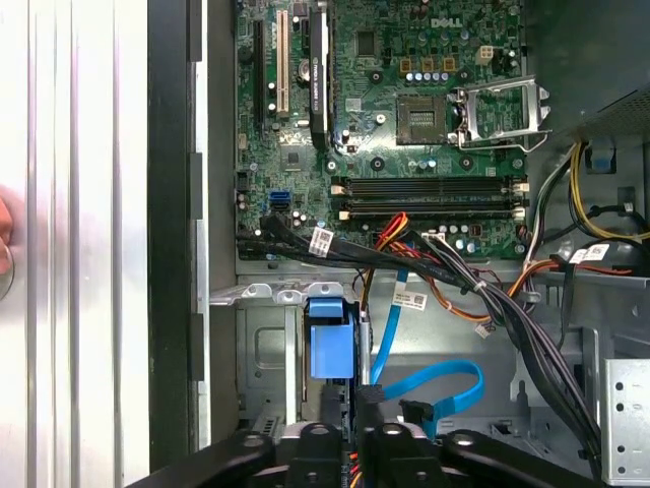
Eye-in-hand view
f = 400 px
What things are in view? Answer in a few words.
Motherboard, cables, metal case, blue plastic part, gripper
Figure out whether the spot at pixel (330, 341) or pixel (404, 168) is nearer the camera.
the spot at pixel (330, 341)
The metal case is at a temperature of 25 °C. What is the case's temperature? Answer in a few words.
25 °C
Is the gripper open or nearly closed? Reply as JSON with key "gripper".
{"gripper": "nearly closed"}
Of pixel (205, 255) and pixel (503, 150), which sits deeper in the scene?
pixel (503, 150)
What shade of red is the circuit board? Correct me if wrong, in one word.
Green
